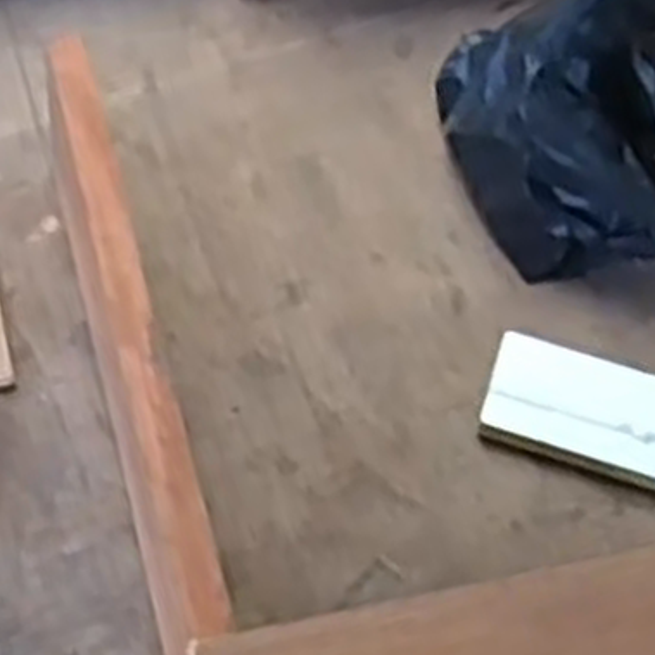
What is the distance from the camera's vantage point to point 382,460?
67.9 centimetres

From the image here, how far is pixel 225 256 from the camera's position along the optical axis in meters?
0.73

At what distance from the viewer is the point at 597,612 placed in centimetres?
54.8

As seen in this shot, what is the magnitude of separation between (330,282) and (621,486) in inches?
7.30

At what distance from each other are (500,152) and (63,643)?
33.3 cm

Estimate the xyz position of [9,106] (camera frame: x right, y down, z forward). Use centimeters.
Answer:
(-18.7, -13.0, 77.5)

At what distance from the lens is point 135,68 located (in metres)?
0.79

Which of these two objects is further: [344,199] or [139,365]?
[344,199]

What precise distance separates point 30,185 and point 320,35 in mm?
198

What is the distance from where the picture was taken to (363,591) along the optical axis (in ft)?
2.11

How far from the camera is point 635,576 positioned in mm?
560

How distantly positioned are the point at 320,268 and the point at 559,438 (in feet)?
0.52

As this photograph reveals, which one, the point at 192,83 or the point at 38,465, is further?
the point at 192,83

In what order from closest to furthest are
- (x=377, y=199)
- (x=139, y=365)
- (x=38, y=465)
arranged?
(x=139, y=365), (x=38, y=465), (x=377, y=199)

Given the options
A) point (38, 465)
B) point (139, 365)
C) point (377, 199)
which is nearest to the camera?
point (139, 365)

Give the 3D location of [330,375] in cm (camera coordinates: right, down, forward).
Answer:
(0.2, 2.5, 70.0)

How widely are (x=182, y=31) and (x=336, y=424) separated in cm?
27.0

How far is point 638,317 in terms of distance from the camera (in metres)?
0.72

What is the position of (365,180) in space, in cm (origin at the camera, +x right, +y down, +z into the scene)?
(2.1, -8.3, 75.9)

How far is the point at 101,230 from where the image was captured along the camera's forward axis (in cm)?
61.4

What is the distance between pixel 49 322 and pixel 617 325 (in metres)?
0.30

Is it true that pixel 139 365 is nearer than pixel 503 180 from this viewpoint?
Yes

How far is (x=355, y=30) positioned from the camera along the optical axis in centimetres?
80.8
